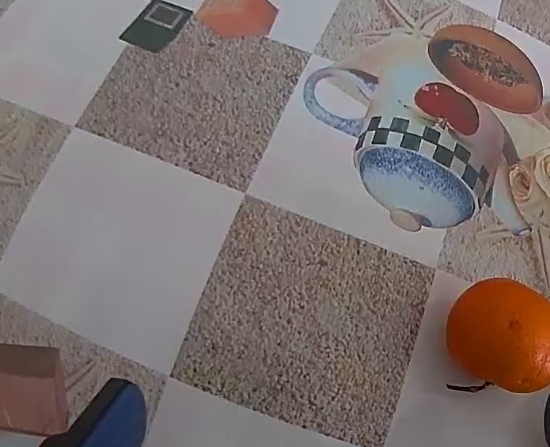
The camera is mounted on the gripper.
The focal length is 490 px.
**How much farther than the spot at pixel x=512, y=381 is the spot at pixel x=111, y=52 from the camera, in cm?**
5.5 cm

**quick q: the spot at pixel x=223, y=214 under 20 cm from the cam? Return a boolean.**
True

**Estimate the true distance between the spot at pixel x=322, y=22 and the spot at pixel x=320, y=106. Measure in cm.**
4.1 cm

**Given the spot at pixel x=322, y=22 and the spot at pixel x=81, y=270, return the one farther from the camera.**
The spot at pixel x=322, y=22

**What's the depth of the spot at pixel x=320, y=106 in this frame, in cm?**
16.8 cm

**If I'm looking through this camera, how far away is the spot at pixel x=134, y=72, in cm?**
16.8 cm

